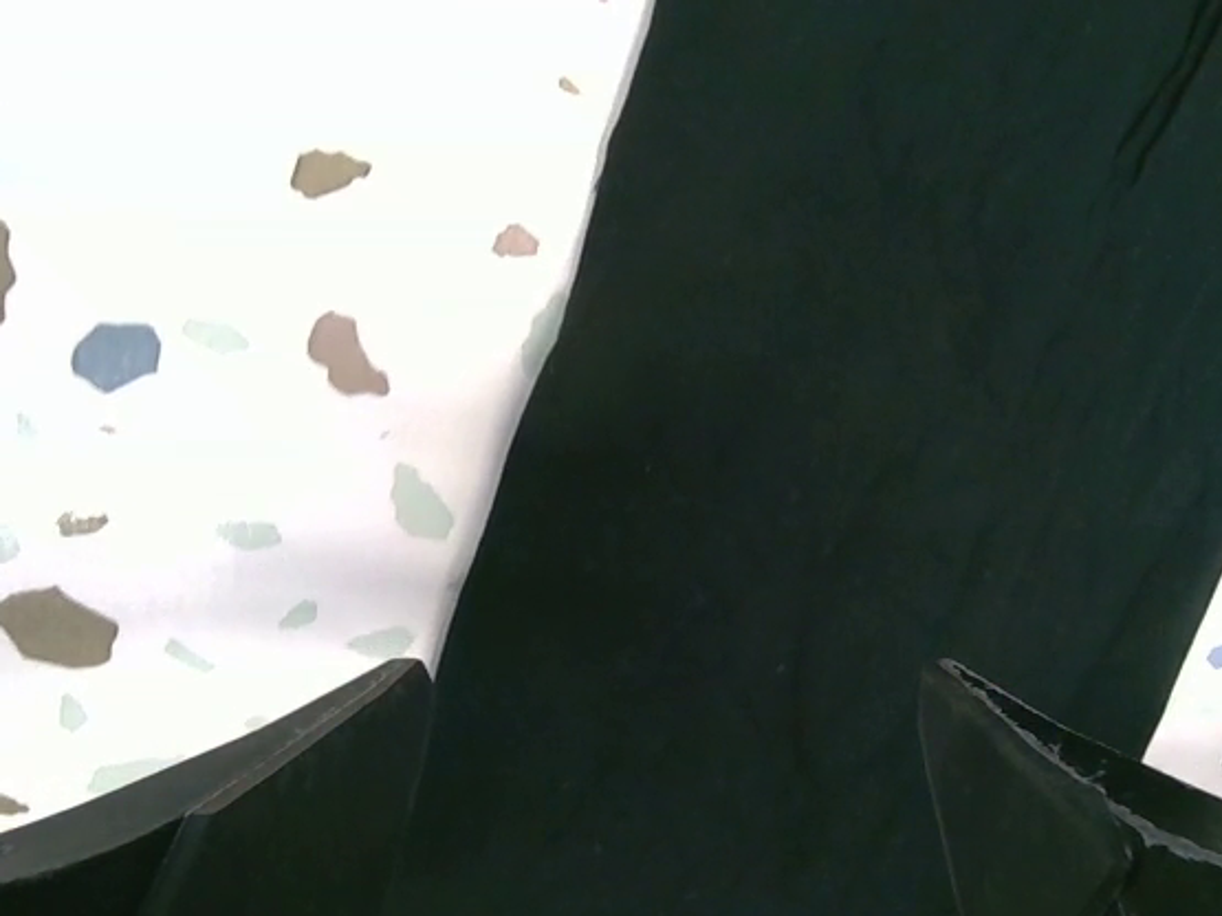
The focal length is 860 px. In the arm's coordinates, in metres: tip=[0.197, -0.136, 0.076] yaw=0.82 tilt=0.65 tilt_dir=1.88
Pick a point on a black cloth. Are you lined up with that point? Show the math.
Black cloth: pixel (965, 296)
Going straight down, the gripper lands at: (583, 560)
Error right in the image ≈ 0.105 m
Error up in the image ≈ 0.062 m
Image right, in the arm's axes = (cos(yaw), sin(yaw)) = (cos(0.82), sin(0.82)) = (0.682, 0.731)
Image up, in the arm's axes = (-sin(yaw), cos(yaw)) = (-0.731, 0.682)
Move = error right × image right + error up × image up = 0.105 × (0.682, 0.731) + 0.062 × (-0.731, 0.682) = (0.026, 0.119) m
New position = tip + move = (0.197, -0.136) + (0.026, 0.119) = (0.223, -0.017) m
Distance to move = √(0.026² + 0.119²) = 0.122 m
Lined up (within 0.02 m)? 0.122 ≥ 0.02, so no
